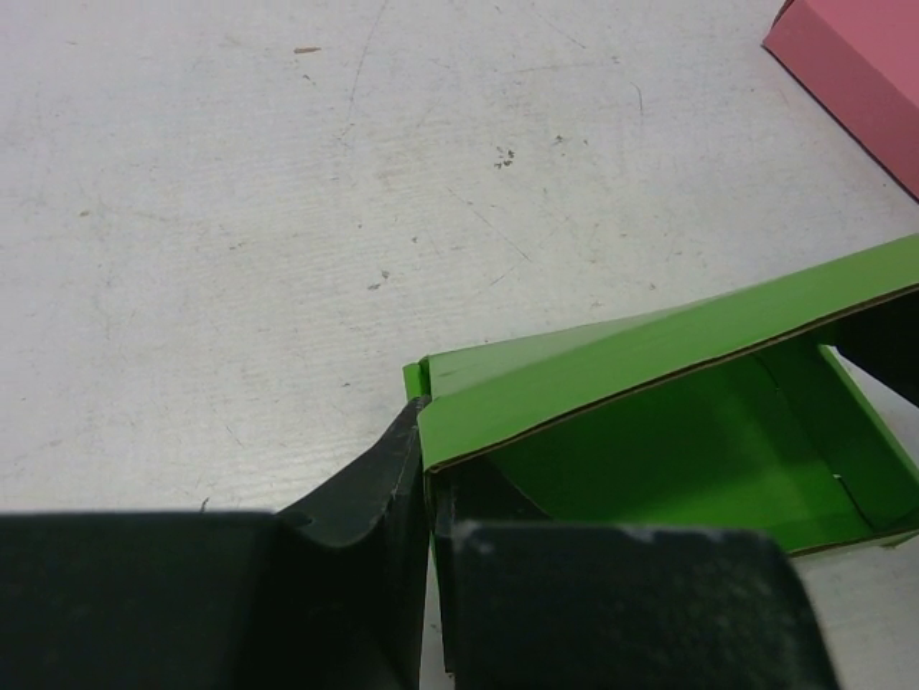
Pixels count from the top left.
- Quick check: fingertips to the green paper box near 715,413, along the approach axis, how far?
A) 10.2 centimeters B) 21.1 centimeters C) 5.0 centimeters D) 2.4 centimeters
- D)
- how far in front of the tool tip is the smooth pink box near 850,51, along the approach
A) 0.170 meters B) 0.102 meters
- A)
